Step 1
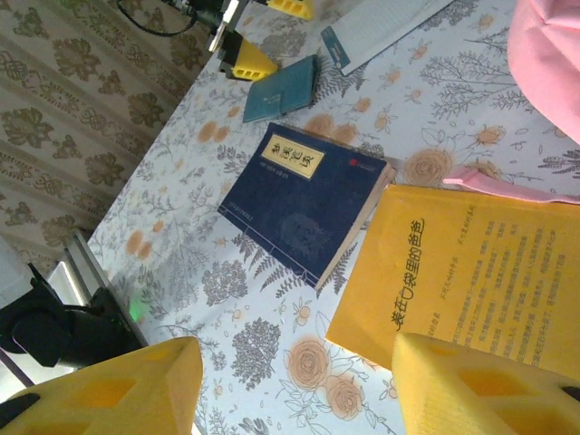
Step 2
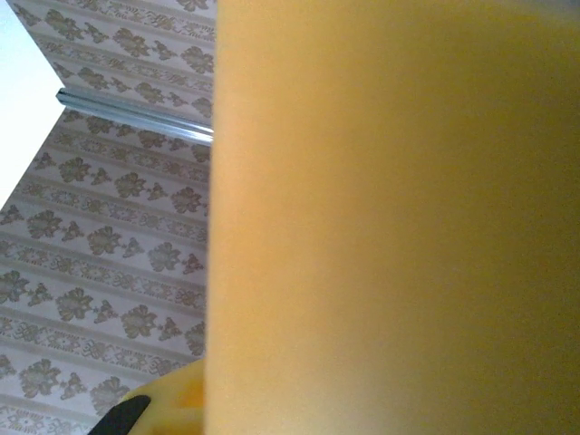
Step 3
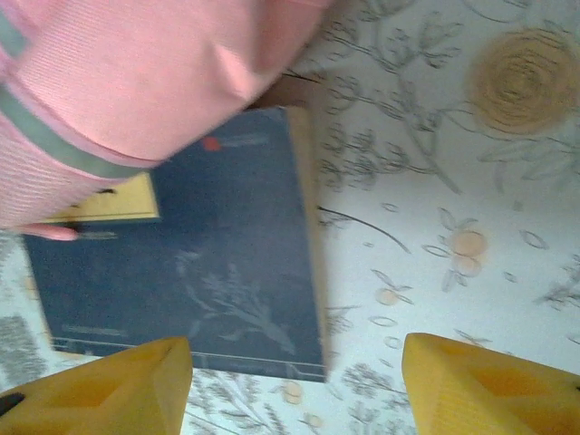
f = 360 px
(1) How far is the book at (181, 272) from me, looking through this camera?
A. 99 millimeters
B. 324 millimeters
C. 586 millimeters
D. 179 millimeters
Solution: D
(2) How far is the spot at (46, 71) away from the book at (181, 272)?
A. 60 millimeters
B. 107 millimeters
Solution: B
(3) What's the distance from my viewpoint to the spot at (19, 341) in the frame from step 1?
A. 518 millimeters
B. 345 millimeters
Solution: B
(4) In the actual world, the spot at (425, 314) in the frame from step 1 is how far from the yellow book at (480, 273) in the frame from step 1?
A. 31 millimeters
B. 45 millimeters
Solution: B
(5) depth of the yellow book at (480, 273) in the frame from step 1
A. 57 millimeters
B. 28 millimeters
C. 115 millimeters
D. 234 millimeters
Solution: D
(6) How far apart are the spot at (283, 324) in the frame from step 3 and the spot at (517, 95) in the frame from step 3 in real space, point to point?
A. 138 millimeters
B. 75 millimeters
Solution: A
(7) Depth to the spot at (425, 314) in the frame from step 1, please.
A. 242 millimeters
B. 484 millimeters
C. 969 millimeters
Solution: A
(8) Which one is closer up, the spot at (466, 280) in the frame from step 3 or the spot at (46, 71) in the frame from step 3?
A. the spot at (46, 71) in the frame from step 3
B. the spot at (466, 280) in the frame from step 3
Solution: A
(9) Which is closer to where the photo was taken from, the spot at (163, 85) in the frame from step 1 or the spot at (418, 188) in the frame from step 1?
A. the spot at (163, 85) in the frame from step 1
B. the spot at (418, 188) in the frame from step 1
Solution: B
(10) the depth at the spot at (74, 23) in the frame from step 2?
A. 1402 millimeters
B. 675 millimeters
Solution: B
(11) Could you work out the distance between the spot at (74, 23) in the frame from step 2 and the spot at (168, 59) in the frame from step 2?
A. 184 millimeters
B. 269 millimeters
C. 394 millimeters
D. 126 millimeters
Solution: A
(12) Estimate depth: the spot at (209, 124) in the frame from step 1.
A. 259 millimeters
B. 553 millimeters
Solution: B
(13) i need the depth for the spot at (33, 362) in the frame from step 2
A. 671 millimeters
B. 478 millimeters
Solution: A
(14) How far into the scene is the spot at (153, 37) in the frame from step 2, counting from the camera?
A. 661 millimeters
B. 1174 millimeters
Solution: A
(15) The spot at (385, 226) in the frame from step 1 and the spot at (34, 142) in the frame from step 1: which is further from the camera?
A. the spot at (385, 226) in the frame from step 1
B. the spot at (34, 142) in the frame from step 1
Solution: B
